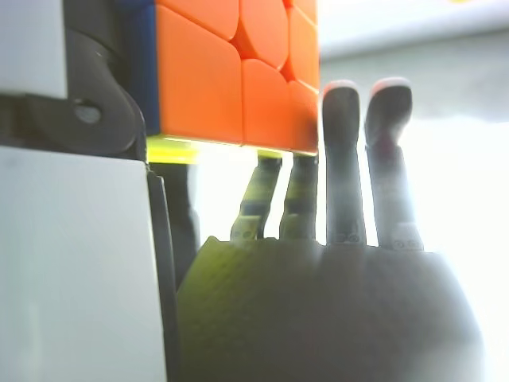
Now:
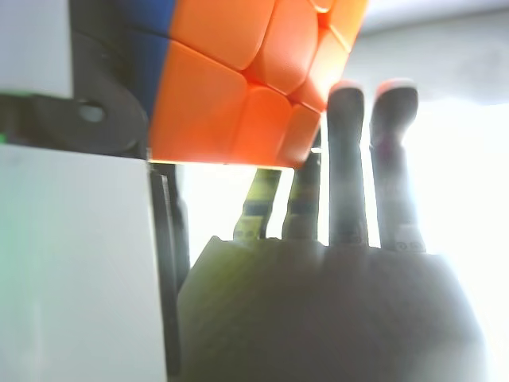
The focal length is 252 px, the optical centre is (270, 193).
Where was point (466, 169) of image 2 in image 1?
[477, 183]
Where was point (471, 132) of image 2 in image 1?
[482, 147]
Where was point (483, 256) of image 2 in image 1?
[495, 271]
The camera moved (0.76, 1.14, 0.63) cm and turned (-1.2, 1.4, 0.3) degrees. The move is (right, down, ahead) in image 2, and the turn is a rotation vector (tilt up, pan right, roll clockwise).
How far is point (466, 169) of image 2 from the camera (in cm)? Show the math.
Match in image 1: (477, 183)
Lens distortion: too large to triangulate
Depth by eye: about 34.5 cm
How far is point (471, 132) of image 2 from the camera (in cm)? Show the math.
Match in image 1: (482, 147)
Lens distortion: too large to triangulate
Depth by eye: about 34.0 cm
